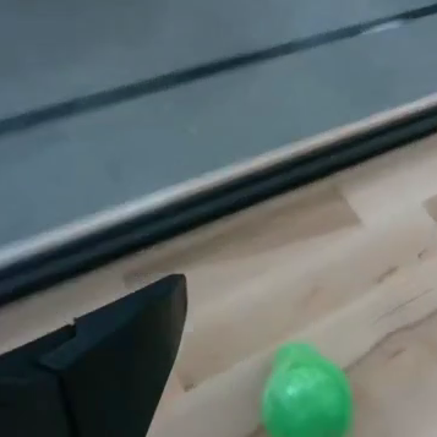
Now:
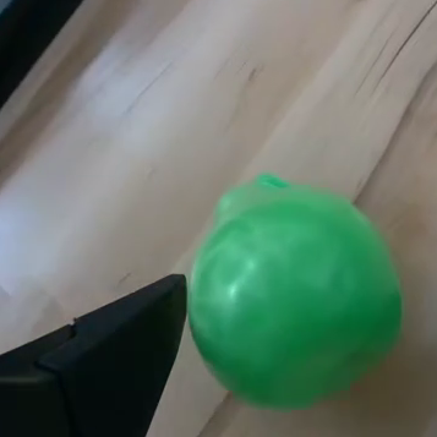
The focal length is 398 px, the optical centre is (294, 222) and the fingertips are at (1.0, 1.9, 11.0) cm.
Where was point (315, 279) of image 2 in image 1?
[324, 401]
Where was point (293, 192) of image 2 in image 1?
[322, 358]
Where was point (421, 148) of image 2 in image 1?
[379, 363]
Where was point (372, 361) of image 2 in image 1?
out of view
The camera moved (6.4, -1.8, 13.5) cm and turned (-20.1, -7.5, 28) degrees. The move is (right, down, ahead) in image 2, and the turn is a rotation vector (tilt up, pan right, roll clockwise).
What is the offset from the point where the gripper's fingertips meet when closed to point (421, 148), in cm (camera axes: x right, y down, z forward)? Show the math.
Same point in image 1: (379, 363)
Lens distortion: small, but the point shifts too little to triangulate reliably
Estimated depth ≈ 12.4 cm
Right of the camera = (x - centre x) · depth / focal length = (421 - 294) · 12.4 / 398 = 4.0 cm
Down from the camera = (y - centre y) · depth / focal length = (148 - 222) · 12.4 / 398 = -2.3 cm
From the fingertips = (right, down, depth) - fingertips = (4.0, -2.3, 12.4) - (1.0, 1.9, 11.0) = (3.0, -4.2, 1.4) cm
Would the fingertips close on that exact spot? no
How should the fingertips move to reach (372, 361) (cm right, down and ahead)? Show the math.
Same point in image 1: out of view, so can't triangulate
Estimated depth ≈ 9.2 cm
Right of the camera = (x - centre x) · depth / focal length = (372 - 294) · 9.2 / 398 = 1.8 cm
Down from the camera = (y - centre y) · depth / focal length = (361 - 222) · 9.2 / 398 = 3.2 cm
From the fingertips = (right, down, depth) - fingertips = (1.8, 3.2, 9.2) - (1.0, 1.9, 11.0) = (0.8, 1.3, -1.8) cm
Would the fingertips close on that exact spot? yes
